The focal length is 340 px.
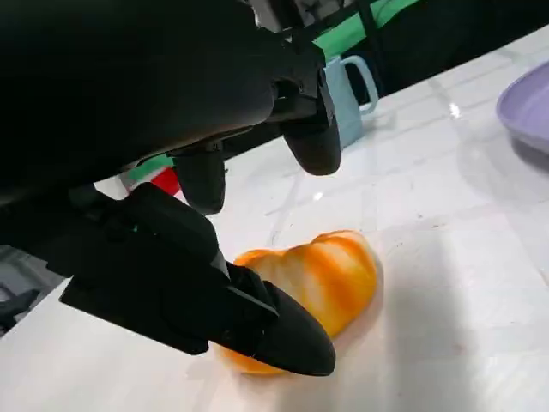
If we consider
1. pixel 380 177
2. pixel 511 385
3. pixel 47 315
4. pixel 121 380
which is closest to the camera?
pixel 511 385

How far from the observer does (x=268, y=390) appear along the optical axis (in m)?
0.161

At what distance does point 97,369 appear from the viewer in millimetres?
261

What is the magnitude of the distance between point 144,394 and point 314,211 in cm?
19.0

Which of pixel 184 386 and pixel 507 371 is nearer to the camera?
pixel 507 371

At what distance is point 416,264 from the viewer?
18.8 cm

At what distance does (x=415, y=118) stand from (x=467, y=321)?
298mm

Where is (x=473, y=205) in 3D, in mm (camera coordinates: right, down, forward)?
(119, -1, 205)

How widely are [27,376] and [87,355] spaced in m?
0.069

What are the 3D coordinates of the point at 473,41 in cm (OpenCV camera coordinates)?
(37.5, -32.1, 64.4)

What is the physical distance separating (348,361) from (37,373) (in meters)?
0.294

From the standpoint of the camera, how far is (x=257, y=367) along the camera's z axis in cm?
16.4

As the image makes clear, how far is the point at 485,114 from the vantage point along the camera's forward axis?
1.000 feet

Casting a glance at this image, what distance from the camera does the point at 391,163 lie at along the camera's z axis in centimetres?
31.8

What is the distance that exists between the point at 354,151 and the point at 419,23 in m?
0.431

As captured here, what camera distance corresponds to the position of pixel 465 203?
21.1 cm

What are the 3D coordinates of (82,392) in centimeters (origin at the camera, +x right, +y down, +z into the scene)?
(-14.0, 13.3, 23.8)

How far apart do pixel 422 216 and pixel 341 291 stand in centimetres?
9.1

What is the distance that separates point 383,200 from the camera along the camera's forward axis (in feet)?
0.873

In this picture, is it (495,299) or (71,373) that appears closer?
(495,299)

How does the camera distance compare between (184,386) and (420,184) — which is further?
(420,184)

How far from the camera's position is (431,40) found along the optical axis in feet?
2.165

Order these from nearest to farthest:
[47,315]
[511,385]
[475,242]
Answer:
[511,385], [475,242], [47,315]
